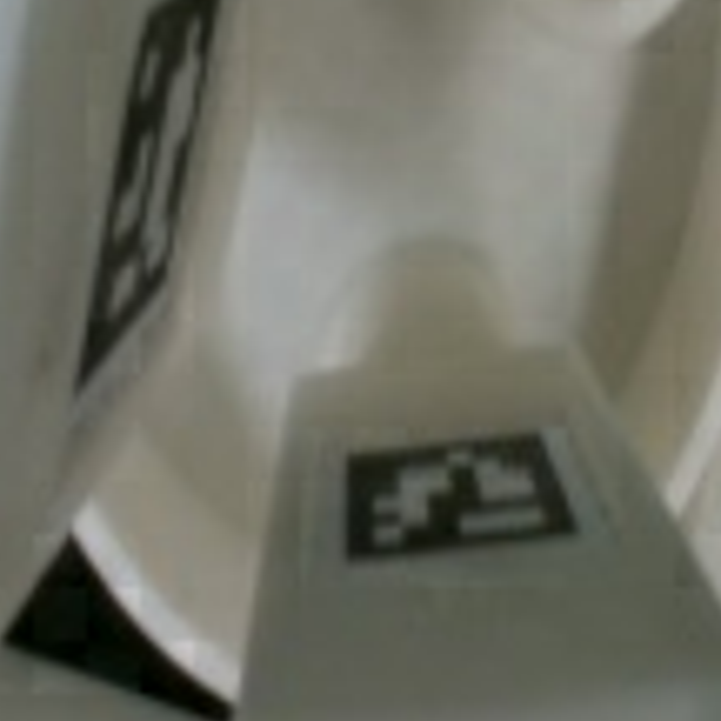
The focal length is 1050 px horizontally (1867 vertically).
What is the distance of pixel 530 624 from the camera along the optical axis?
0.076 metres

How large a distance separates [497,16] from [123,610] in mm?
81

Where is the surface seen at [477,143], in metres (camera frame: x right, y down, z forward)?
(0.017, -0.018, 0.154)

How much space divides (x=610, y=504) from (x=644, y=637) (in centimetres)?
1.4

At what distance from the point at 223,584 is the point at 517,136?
0.056 metres

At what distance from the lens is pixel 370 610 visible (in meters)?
0.080

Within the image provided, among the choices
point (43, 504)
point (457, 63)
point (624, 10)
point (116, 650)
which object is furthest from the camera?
point (116, 650)

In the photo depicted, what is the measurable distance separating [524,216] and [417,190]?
0.016m

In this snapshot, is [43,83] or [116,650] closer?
[43,83]

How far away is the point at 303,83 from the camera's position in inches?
5.96

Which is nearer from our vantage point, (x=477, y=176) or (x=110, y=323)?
(x=110, y=323)

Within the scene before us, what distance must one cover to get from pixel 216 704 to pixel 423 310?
0.055m

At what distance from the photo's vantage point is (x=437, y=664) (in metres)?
0.074

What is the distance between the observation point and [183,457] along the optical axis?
157 millimetres

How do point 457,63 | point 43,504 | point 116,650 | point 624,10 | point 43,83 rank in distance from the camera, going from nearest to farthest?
1. point 43,83
2. point 43,504
3. point 624,10
4. point 457,63
5. point 116,650

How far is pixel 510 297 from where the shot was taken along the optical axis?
158mm

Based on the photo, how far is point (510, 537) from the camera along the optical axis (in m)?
0.085

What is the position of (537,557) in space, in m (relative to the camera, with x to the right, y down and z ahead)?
(0.014, 0.009, 0.082)

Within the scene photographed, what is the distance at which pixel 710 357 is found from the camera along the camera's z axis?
142mm

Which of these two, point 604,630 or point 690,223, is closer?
point 604,630

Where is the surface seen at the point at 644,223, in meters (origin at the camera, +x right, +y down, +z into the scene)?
(0.042, -0.011, 0.154)

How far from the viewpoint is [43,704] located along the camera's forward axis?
169 millimetres
